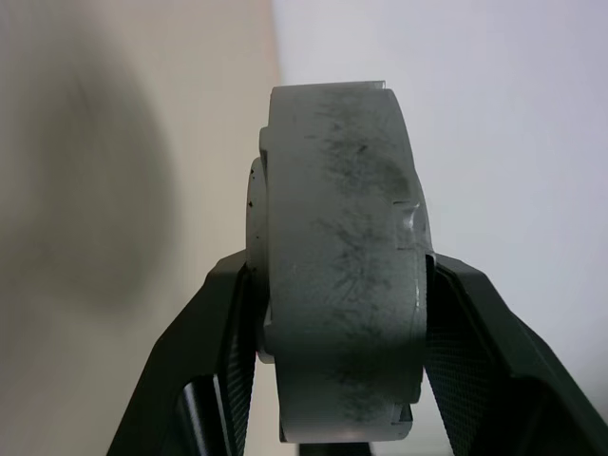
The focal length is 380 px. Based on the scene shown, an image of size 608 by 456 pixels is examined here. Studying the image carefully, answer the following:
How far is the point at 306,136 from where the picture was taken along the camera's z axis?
0.282 ft

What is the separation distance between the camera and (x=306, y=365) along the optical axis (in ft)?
0.24

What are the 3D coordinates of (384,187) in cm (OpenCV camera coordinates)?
(1.7, -0.8, 7.7)

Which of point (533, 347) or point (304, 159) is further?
point (304, 159)

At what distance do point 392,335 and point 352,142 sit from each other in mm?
42

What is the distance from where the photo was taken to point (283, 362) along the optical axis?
73 mm

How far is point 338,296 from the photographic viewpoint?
7.0 cm

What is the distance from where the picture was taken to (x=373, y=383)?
0.08m

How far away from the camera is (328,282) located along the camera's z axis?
0.07m

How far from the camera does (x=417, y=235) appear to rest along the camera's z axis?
0.07 metres

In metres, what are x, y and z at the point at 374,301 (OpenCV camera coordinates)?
(0.013, 0.014, 0.070)

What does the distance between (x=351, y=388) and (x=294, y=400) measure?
0.01 m

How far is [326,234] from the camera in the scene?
0.07 m

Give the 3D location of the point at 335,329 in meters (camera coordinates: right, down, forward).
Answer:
(0.006, 0.019, 0.070)

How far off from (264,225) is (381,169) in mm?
28

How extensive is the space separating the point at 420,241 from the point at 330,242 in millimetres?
18

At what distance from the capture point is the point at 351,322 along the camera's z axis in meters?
0.07

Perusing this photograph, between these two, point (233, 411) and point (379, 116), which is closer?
point (233, 411)

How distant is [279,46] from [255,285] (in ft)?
1.80

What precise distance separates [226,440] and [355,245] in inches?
1.64

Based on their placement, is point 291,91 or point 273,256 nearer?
point 273,256
